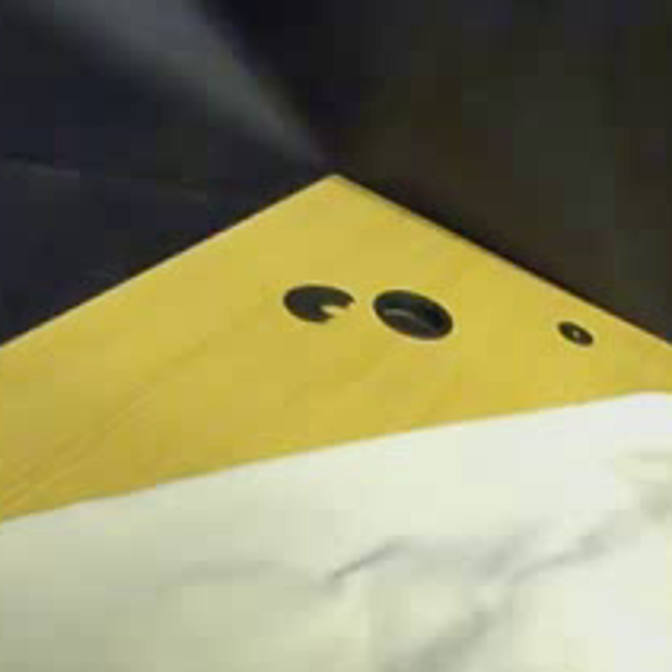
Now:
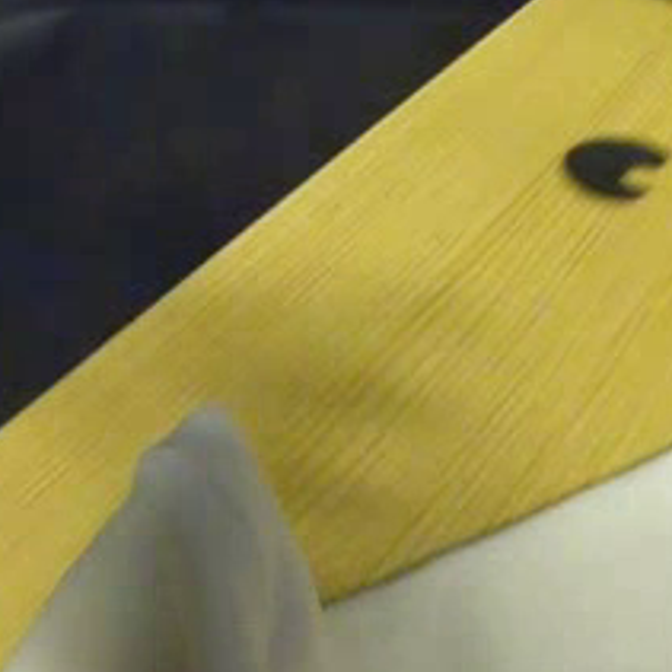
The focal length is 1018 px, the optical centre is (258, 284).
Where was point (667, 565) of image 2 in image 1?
[294, 504]
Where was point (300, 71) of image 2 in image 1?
[121, 224]
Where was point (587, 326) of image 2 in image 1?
[271, 383]
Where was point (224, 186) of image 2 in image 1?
[52, 299]
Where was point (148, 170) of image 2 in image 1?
out of view
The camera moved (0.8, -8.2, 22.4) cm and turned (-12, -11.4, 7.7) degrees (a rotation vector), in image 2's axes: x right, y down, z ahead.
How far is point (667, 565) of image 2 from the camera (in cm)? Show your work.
Match in image 1: (294, 504)
Lens distortion: too large to triangulate
Estimated depth: about 26.6 cm
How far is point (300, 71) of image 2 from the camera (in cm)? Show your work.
Match in image 1: (121, 224)
Lens distortion: too large to triangulate
Estimated depth: about 57.6 cm
